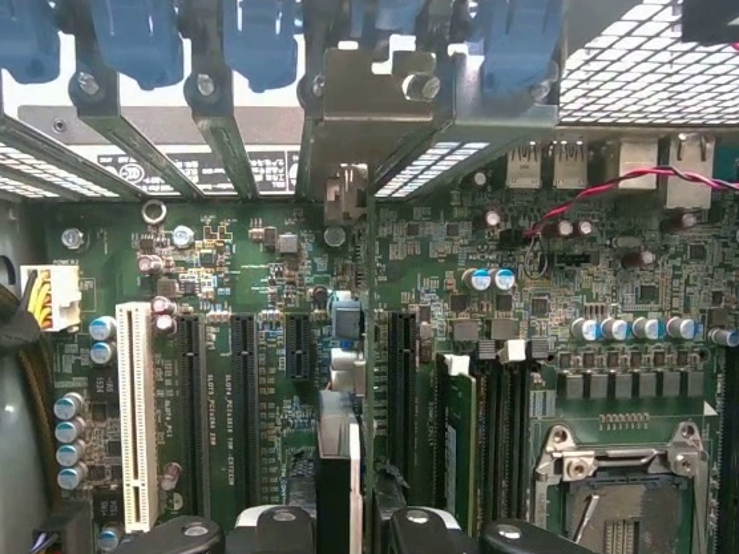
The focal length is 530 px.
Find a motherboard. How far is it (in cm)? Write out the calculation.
Pixel: (546, 368)
Endpoints: (57, 369), (722, 396)
Apparent size = √((722 − 57)² + (396 − 369)²) = 666 px
True size ≈ 27.5 cm
Distance from the camera = focal length × true size / apparent size = 530 × 27.5 / 666 = 21.9 cm
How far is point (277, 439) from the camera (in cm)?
21.0
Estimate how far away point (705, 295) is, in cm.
21.6
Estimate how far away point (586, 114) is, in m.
0.16
